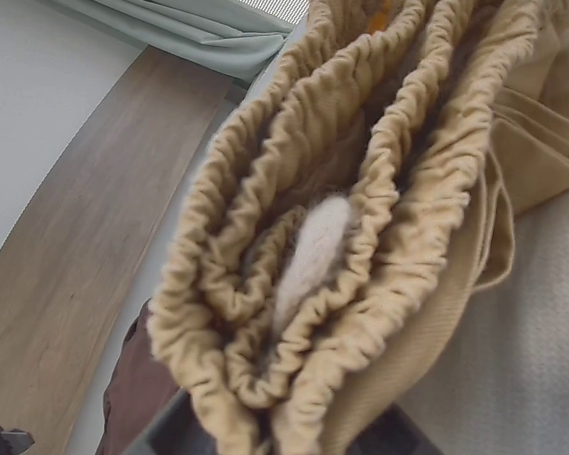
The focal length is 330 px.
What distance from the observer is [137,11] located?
3.184 feet

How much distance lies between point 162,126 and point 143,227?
1.241ft

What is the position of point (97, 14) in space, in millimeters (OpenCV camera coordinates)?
(-720, -779, 980)

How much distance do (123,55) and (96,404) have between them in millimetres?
1235

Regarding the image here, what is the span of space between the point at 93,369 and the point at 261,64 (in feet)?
3.60

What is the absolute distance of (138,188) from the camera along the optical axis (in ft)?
3.28

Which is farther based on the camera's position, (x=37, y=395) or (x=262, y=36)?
(x=262, y=36)

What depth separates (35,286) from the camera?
0.80 metres

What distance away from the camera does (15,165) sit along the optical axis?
87.0 cm

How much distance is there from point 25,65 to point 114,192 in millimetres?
665

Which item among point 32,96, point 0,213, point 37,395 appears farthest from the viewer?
point 32,96

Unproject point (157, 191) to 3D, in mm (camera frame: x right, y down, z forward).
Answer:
(-409, -108, 1026)

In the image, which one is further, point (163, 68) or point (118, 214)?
point (163, 68)

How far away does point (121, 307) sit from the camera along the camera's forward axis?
88.2 cm

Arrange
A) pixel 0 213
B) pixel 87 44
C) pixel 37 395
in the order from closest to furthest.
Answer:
pixel 37 395, pixel 0 213, pixel 87 44

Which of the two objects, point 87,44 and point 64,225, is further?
point 87,44

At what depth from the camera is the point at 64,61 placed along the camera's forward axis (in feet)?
3.38

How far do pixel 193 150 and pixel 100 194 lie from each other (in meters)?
0.35

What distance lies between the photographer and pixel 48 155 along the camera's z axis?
3.043 ft

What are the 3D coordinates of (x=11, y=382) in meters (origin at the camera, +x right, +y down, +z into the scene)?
(-0.703, 0.441, 0.698)

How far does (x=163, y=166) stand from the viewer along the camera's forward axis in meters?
1.06

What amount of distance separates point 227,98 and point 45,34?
0.83 metres

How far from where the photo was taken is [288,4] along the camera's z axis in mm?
986
